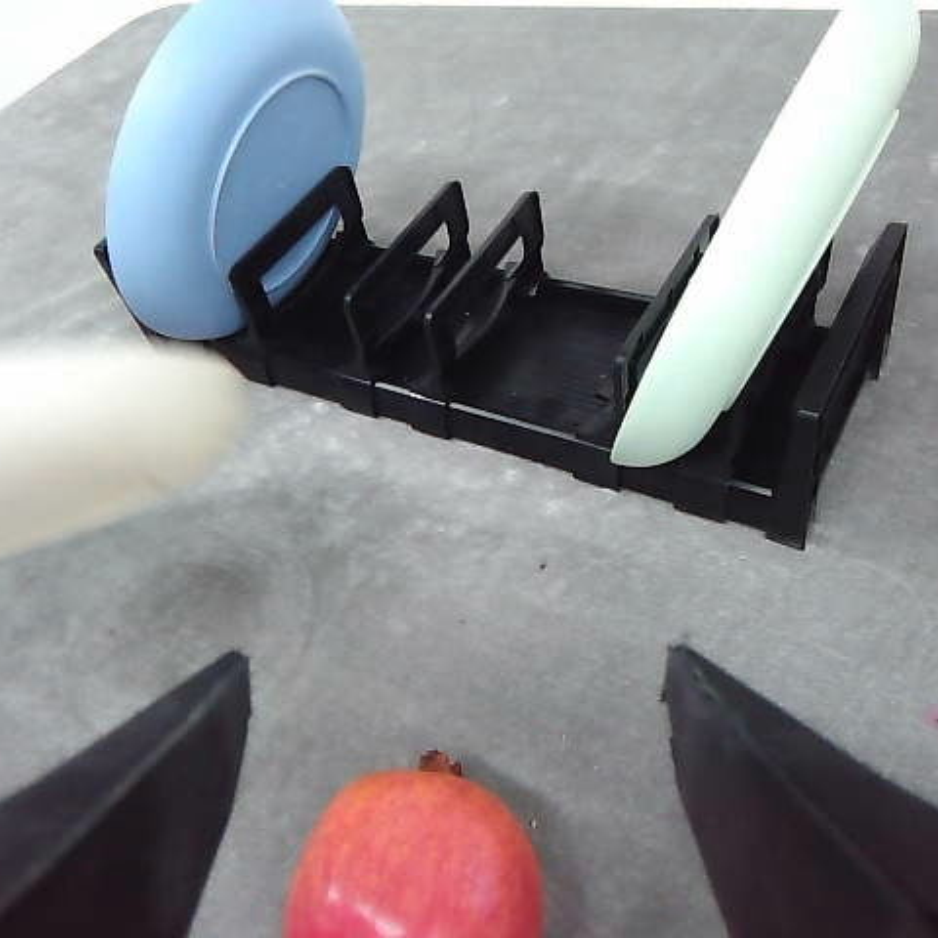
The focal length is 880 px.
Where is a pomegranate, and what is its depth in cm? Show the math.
Position in the image: (415, 858)
Edges: (305, 844), (532, 844)
Apparent span = 532 - 305 = 227 px
Real span ~ 6.7 cm
Distance = focal length * real span / apparent span = 880 * 6.7 / 227 = 26.0 cm
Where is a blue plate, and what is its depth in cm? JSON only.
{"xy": [233, 169], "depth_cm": 41.6}
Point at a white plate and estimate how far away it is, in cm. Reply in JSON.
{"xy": [8, 460], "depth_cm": 29.0}
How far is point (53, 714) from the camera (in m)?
0.39
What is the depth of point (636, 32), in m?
0.68
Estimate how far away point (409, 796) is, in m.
0.26
